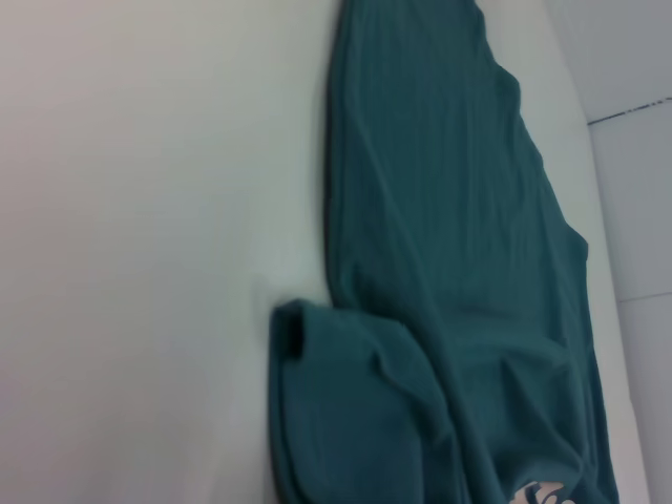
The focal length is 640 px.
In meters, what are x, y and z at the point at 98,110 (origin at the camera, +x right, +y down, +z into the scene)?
(-0.057, -0.036, 0.158)

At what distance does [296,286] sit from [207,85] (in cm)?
7.2

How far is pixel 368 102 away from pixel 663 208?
0.980 metres

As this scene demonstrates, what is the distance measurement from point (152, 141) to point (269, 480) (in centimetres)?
10.1

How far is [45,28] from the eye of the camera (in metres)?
0.150

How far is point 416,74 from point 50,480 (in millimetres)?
321

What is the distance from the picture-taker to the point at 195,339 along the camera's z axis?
171mm

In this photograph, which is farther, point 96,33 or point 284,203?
point 284,203

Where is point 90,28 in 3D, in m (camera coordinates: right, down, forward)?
(-0.060, -0.057, 0.162)

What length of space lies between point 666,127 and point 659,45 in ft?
0.500

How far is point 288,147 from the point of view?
0.772ft

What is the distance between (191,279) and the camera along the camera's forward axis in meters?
0.175

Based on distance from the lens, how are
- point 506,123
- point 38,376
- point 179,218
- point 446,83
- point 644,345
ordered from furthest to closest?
point 644,345 → point 506,123 → point 446,83 → point 179,218 → point 38,376

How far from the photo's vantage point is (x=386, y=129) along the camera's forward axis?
32.4 cm

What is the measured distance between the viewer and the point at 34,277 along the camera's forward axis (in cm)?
13.3

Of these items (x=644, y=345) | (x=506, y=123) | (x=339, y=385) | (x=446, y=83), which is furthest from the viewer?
(x=644, y=345)

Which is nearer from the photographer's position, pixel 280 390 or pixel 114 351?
pixel 114 351

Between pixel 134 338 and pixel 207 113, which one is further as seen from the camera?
pixel 207 113

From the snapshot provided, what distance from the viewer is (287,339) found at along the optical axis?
8.16 inches

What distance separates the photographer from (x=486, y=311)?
1.323ft

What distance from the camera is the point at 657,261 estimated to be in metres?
1.074

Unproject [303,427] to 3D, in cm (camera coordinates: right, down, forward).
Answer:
(-0.8, 5.4, 20.0)

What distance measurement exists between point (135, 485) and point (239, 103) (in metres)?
0.125
